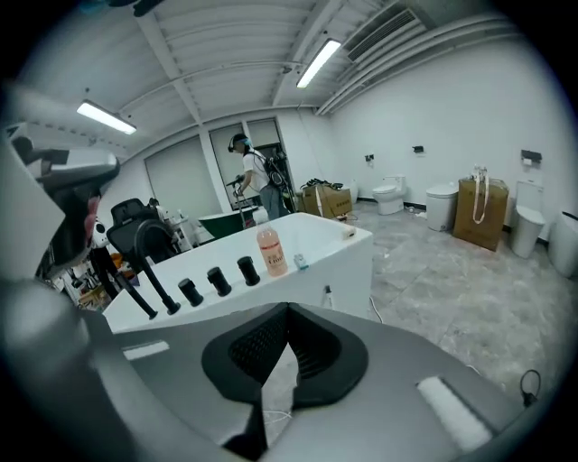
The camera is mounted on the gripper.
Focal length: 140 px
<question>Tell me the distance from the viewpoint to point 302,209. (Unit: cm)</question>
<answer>303.8 centimetres</answer>
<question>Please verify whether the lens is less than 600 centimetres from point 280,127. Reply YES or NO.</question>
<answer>YES</answer>
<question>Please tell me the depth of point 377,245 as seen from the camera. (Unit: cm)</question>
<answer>126.9 centimetres</answer>
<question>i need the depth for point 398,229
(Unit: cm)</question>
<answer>143.7 centimetres</answer>
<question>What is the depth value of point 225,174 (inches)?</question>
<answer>108.5 inches</answer>
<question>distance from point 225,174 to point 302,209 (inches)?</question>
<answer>75.6 inches</answer>
